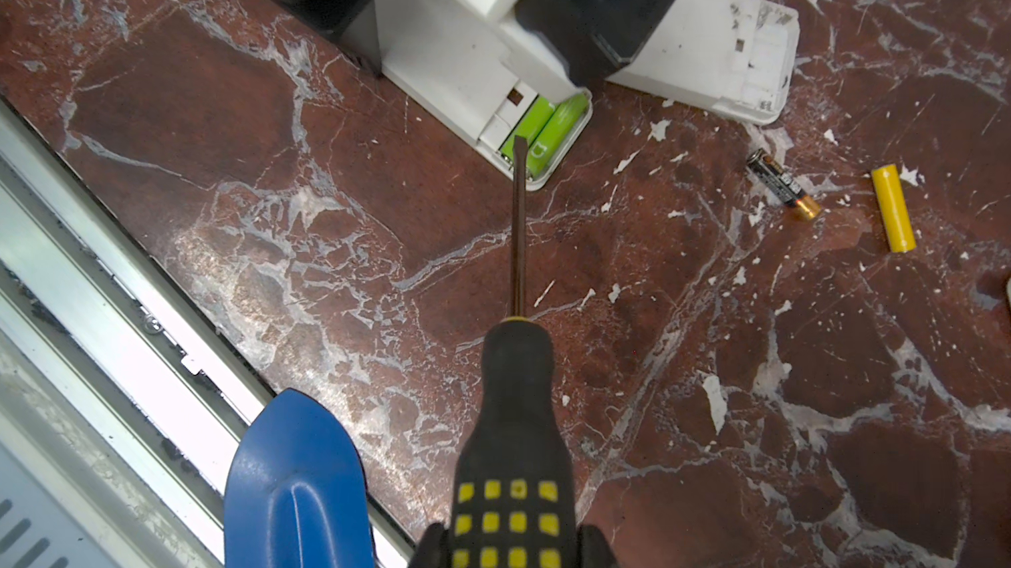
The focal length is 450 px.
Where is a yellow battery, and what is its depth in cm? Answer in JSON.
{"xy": [893, 216], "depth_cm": 23.5}
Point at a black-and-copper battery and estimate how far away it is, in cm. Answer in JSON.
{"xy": [783, 194], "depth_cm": 23.1}
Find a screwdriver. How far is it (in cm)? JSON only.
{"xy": [513, 493], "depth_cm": 7.4}
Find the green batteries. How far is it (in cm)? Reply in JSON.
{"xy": [546, 129], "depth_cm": 20.9}
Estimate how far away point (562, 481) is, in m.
0.08
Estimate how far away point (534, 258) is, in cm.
22.5
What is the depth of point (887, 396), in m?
0.24
